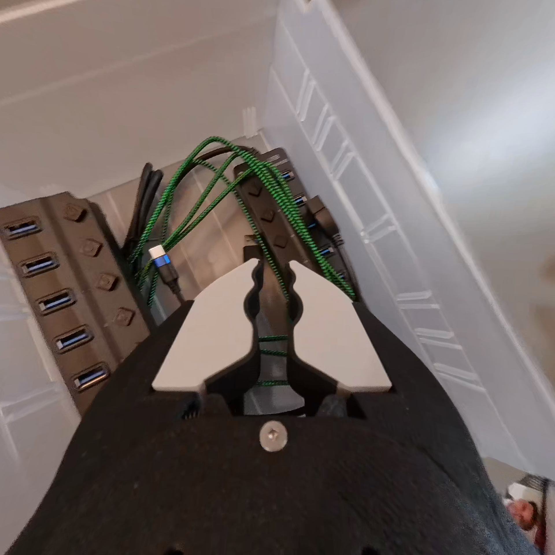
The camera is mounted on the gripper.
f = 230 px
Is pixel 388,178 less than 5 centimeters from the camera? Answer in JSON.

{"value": false}

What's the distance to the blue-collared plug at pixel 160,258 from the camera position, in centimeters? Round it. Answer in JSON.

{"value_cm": 15}

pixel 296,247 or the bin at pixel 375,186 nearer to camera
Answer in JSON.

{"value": "bin at pixel 375,186"}

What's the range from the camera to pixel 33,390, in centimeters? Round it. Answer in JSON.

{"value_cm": 11}

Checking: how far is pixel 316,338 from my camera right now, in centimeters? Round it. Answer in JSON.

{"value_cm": 8}

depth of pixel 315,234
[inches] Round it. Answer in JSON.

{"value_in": 7}

